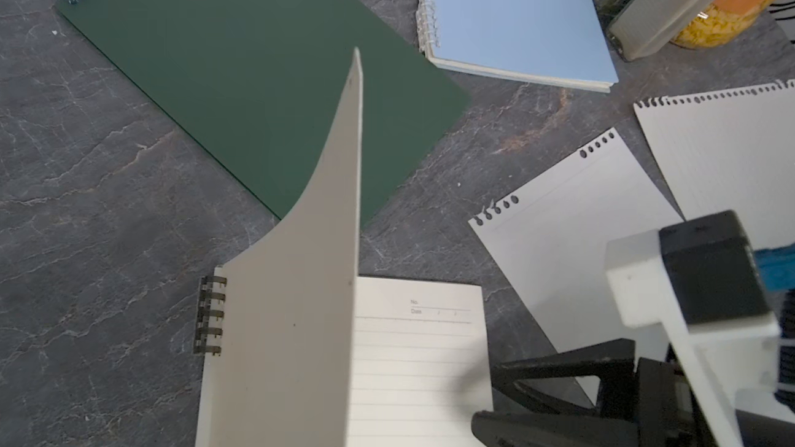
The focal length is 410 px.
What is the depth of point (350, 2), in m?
0.352
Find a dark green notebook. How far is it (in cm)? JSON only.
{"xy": [227, 23], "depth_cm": 32.1}
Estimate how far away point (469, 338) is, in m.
0.277
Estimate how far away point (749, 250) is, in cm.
14.5
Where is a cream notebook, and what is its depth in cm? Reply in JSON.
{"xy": [431, 360], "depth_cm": 26.8}
